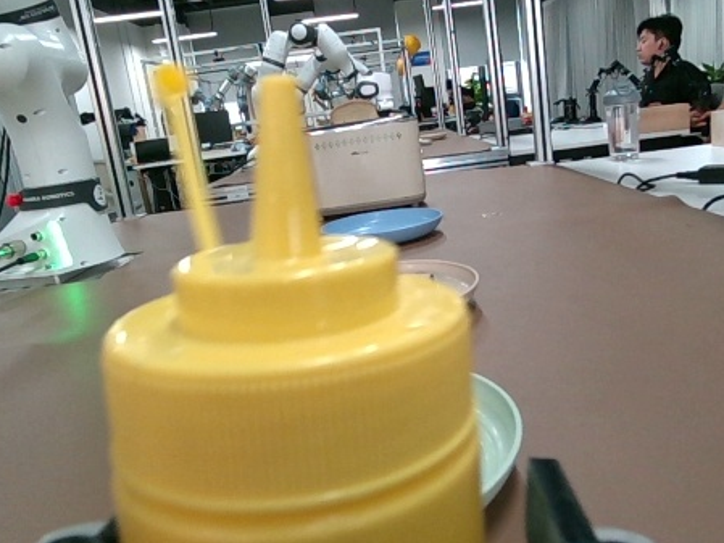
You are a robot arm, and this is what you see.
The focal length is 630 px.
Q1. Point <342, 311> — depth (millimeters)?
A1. 96

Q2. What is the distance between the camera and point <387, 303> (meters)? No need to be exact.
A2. 0.10

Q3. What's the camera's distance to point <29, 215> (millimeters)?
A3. 1045

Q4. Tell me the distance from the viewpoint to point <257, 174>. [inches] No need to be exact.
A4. 4

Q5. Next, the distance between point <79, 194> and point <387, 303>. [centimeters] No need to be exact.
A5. 107

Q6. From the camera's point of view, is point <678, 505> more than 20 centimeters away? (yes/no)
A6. Yes.

